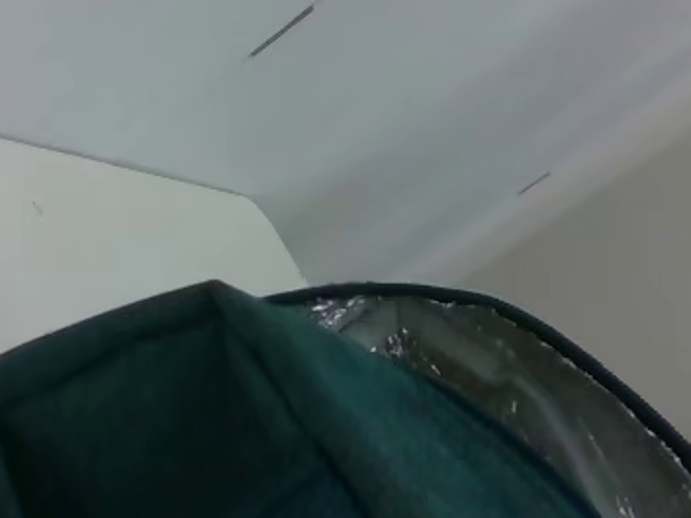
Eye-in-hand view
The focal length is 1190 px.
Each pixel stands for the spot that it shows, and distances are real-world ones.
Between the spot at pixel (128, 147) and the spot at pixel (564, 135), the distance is 0.638 m.
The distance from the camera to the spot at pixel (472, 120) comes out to 0.982 m.
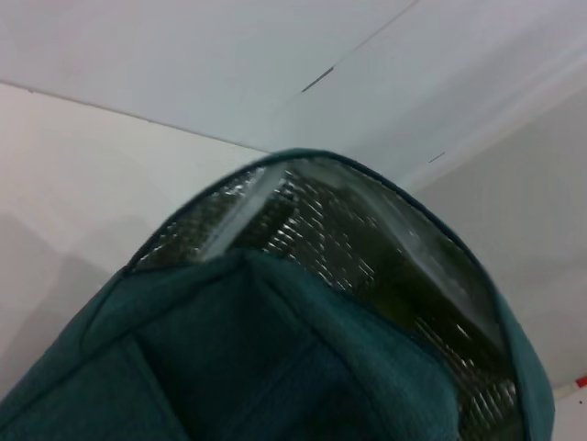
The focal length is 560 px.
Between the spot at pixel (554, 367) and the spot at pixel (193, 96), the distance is 1.378 m.
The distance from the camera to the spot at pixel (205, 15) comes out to 0.427 m.
